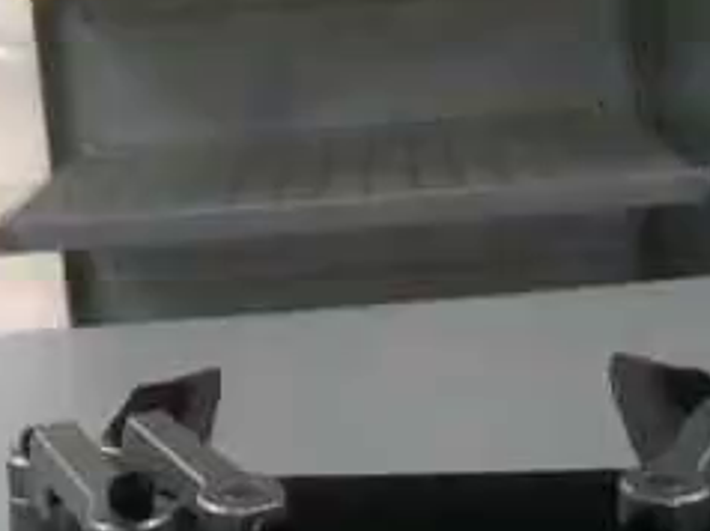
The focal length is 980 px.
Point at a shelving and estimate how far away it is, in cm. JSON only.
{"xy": [329, 147], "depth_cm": 142.9}
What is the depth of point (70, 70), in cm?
151.8
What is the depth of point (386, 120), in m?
1.55
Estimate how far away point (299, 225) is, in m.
1.17
